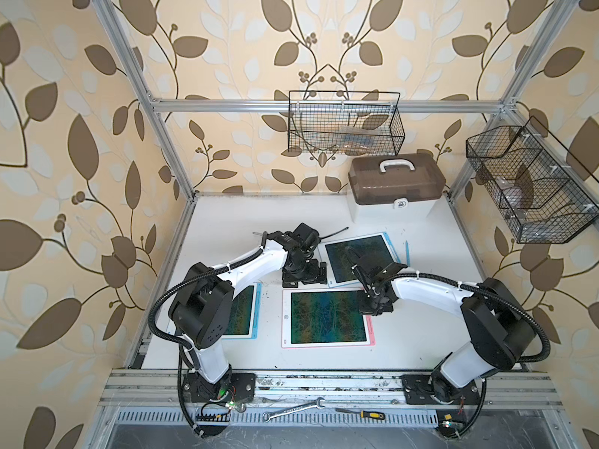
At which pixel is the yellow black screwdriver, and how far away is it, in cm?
(370, 414), 71.4 cm
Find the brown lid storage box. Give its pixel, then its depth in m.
(381, 192), 1.094 m
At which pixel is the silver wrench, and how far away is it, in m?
(267, 416), 0.721 m
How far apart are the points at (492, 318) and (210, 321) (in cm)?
47.2
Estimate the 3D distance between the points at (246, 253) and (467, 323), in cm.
42.8
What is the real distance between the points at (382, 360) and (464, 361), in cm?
29.0
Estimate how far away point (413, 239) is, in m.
1.076
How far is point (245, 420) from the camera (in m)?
0.720
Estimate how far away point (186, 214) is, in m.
1.227
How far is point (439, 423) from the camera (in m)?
0.717
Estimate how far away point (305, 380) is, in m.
0.778
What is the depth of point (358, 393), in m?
0.756
